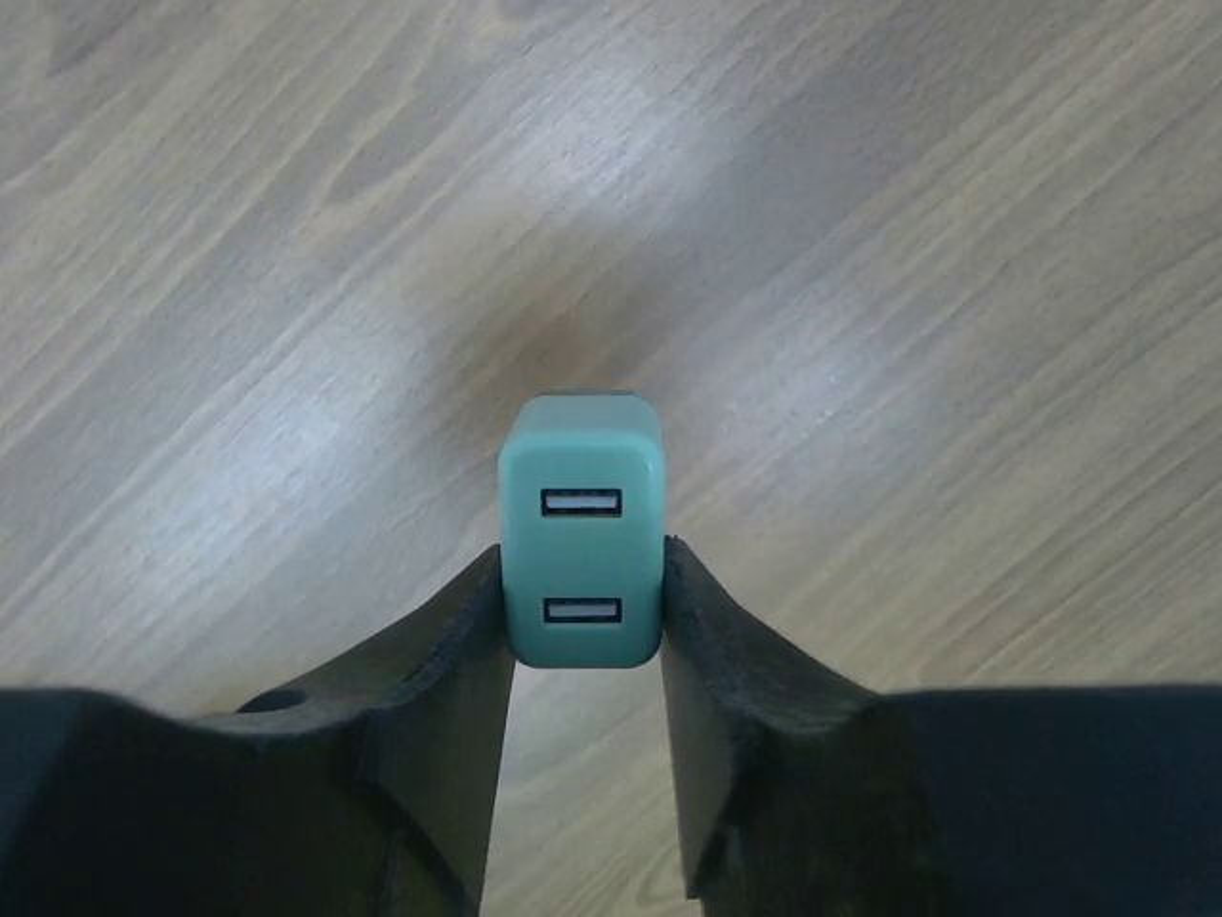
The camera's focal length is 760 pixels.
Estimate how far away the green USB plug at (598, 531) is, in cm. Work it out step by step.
Actual size ≈ 2.6 cm
Endpoints: (503, 531), (663, 531)
Apparent size = 663 - 503 = 160 px
Distance from the camera = focal length · actual size / apparent size = 760 · 2.6 / 160 = 12.3 cm
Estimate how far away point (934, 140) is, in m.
0.19
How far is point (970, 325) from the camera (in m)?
0.20
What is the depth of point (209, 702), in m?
0.21
